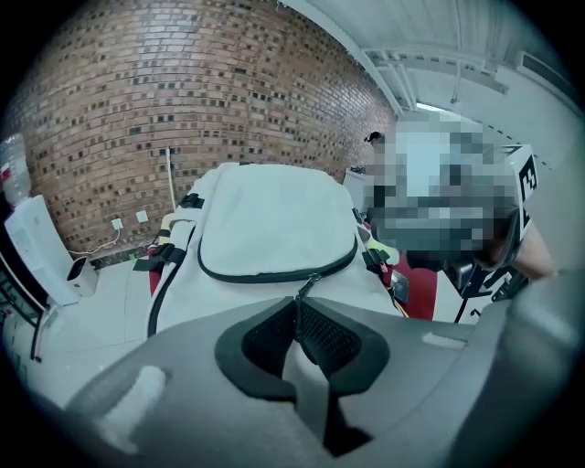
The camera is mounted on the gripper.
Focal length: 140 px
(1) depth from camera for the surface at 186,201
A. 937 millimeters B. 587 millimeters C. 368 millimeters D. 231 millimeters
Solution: D
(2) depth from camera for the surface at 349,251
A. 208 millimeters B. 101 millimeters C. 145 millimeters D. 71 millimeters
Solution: A
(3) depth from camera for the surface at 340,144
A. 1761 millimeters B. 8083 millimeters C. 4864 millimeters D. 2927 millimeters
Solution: A
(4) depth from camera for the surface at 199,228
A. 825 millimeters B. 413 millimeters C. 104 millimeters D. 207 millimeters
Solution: D
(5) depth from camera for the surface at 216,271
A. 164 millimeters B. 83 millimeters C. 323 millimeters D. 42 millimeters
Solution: A
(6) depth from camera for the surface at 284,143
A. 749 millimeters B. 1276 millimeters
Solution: B
